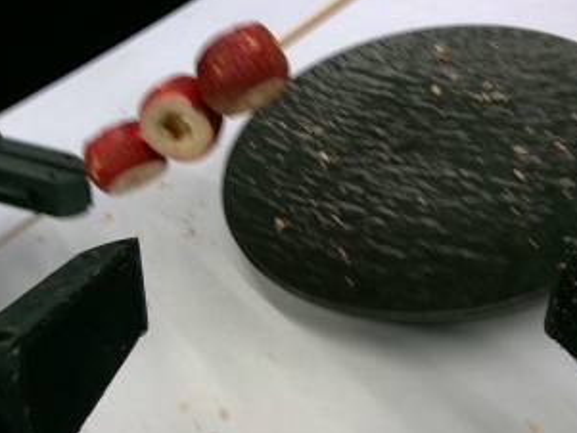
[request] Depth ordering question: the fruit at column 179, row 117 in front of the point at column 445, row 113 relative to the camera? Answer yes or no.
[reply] Yes
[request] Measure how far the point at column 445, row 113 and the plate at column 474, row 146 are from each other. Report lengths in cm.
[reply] The plate at column 474, row 146 lies at a distance from the point at column 445, row 113 of about 3.2 cm.
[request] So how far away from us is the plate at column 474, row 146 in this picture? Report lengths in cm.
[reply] From the lens, the plate at column 474, row 146 is about 20.8 cm away.
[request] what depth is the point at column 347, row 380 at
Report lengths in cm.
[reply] The distance between the lens and the point at column 347, row 380 is 16.3 cm.
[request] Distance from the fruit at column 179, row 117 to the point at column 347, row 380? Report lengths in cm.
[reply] The segment joining the point at column 347, row 380 and the fruit at column 179, row 117 has a length of 11.8 cm.
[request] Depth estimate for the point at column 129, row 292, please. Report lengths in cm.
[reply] Seen from the camera, the point at column 129, row 292 lies at a depth of 8.5 cm.
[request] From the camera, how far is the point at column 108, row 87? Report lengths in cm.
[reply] The depth of the point at column 108, row 87 is 42.9 cm.
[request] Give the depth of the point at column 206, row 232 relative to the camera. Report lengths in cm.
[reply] The point at column 206, row 232 is at a depth of 24.3 cm.
